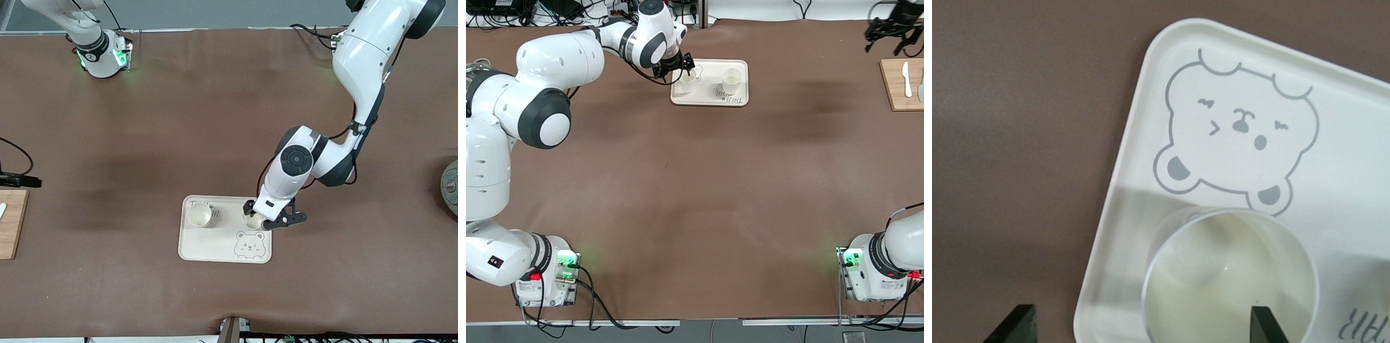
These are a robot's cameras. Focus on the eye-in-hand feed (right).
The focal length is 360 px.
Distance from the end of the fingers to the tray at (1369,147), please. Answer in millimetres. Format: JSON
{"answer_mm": 187}
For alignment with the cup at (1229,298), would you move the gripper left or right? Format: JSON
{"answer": "right"}
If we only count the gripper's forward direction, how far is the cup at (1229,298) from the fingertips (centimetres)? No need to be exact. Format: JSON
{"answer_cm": 6}
